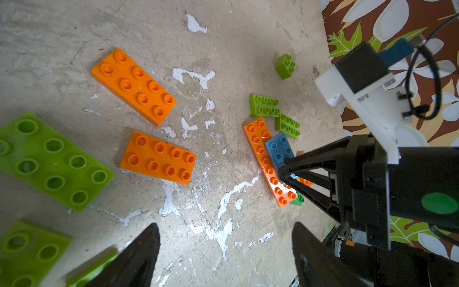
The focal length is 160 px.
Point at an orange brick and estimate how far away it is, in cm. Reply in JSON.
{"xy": [117, 72], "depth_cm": 13.5}
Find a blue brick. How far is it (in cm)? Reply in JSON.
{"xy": [278, 146], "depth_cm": 22.2}
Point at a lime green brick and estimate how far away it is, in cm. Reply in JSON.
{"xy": [40, 157], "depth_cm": 10.1}
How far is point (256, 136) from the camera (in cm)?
23.3
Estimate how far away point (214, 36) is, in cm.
22.4
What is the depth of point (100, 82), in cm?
13.3
